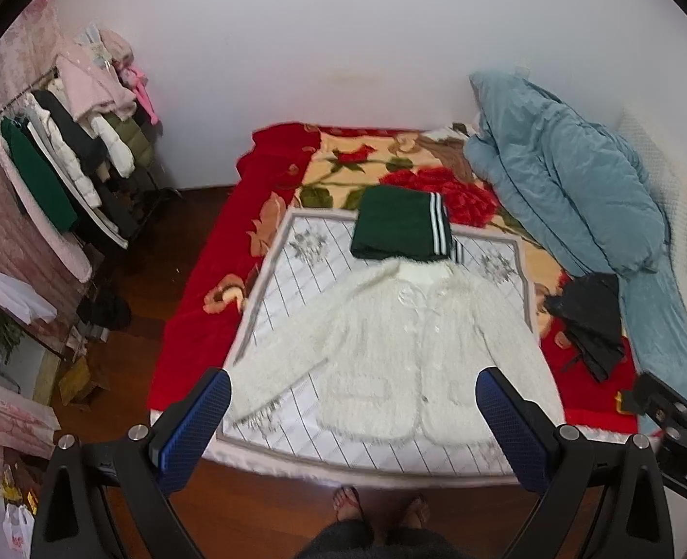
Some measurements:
Q: Would you say the wooden floor at 194,243 lies more than 400 cm from where the camera is? Write 'None' for anything that's not in the picture.
A: No.
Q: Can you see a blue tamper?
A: No.
Q: What's the distance to the spot at pixel 325,194 from the camera position, in centimetres? Tell me briefly.
A: Looks like 107.1 cm.
Q: Please compute the straight-line distance between the spot at pixel 376,354 and the spot at pixel 484,434. (Unit: centimetres) Tell me briefly.
A: About 32.8 cm apart.
